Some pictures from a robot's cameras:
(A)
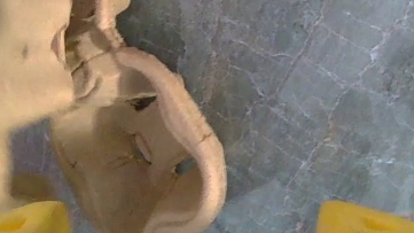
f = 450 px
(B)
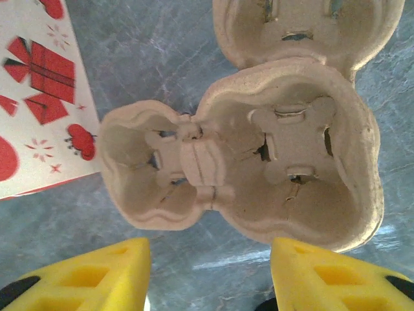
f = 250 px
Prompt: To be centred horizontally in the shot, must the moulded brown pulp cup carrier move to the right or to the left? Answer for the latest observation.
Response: Left

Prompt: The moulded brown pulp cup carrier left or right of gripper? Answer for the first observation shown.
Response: Left

